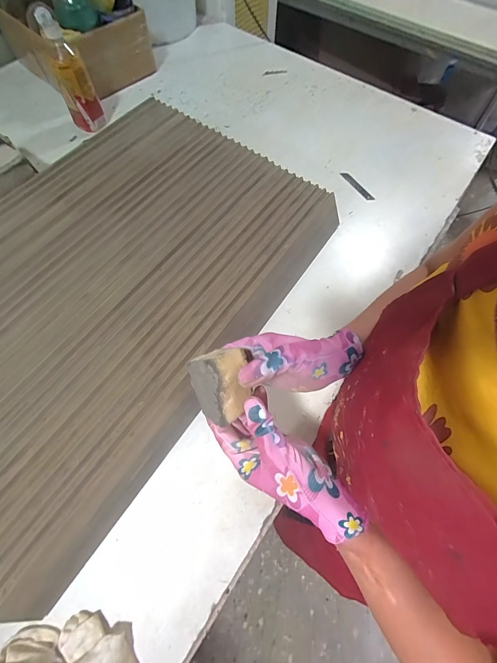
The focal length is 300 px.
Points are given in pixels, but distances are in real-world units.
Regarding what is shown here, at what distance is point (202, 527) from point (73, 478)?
17.9 cm

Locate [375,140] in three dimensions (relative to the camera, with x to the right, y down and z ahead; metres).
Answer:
(0.325, -0.488, 0.767)

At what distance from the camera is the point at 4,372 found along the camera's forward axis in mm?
415

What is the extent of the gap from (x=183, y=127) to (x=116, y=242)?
0.320 metres

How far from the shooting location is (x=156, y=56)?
90.0cm

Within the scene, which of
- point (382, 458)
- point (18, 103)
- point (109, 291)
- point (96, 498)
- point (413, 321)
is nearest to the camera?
point (382, 458)

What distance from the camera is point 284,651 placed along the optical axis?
101.8 centimetres

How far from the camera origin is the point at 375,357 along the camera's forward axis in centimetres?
26.7

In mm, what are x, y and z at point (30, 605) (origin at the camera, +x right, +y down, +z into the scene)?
(-249, 313, 342)

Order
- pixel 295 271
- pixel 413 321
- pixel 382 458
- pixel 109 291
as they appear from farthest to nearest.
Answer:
pixel 295 271 → pixel 109 291 → pixel 413 321 → pixel 382 458

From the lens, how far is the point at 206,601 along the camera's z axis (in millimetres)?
379

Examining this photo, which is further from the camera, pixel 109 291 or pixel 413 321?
pixel 109 291

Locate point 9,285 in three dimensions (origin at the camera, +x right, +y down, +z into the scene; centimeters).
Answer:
(-38.1, -7.4, 47.8)

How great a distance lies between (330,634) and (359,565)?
117.3 centimetres

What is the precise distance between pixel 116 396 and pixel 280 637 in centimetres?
118.3

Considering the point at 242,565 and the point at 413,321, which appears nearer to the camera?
the point at 413,321

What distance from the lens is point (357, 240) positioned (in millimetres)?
631

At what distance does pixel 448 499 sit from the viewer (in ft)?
0.537

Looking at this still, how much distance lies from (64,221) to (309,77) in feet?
2.589

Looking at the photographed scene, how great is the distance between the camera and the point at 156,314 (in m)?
0.463

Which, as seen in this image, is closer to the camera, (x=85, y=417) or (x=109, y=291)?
(x=85, y=417)

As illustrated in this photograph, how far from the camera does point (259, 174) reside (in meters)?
0.596
